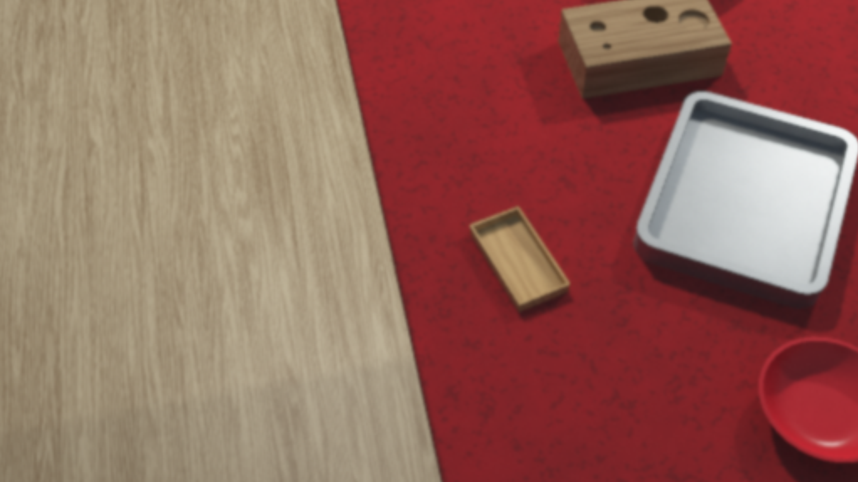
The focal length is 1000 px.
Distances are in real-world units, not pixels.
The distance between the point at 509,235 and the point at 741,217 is 19 centimetres.
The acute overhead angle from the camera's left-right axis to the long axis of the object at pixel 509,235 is 65 degrees.
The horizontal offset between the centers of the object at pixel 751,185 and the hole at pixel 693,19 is 18 centimetres.
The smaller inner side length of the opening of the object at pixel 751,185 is 13 centimetres.
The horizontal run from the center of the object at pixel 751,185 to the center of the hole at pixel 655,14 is 20 centimetres.
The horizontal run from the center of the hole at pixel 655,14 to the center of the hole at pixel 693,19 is 3 centimetres.
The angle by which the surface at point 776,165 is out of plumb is 90 degrees.
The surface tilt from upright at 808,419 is 90 degrees.
